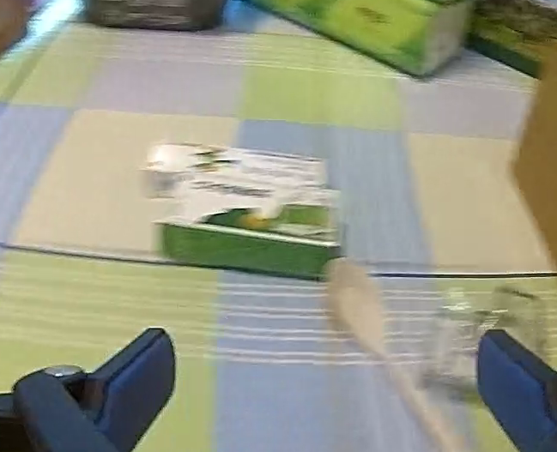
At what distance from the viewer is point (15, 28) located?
0.598m

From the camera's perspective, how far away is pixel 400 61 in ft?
2.069

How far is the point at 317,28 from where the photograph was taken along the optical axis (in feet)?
2.225

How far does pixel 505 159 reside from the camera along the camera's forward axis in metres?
0.544

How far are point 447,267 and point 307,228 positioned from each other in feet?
0.354

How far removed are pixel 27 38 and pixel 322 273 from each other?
0.426 meters

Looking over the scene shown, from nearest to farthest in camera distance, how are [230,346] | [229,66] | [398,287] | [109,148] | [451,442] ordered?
[451,442] < [230,346] < [398,287] < [109,148] < [229,66]

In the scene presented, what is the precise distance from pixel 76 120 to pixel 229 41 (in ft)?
0.678

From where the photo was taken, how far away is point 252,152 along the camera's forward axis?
0.470 metres

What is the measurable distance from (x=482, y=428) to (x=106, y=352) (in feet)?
0.721

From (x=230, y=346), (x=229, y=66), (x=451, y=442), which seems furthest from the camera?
(x=229, y=66)

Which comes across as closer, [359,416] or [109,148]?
[359,416]

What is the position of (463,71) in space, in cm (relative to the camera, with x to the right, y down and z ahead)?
(20.0, -16.7, 65.9)

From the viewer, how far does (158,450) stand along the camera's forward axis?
1.035ft

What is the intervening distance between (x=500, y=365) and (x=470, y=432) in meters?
0.238

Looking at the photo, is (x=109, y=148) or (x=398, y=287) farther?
(x=109, y=148)

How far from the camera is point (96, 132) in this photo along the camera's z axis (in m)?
0.516

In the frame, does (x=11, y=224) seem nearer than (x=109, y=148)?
Yes

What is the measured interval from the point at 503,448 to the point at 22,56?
55.0cm

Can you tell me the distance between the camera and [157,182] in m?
0.449

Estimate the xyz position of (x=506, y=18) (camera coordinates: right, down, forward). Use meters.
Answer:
(0.252, -0.229, 0.652)

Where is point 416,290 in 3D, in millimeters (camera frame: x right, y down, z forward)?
(92, 43, 420)

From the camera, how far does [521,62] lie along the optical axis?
669 mm
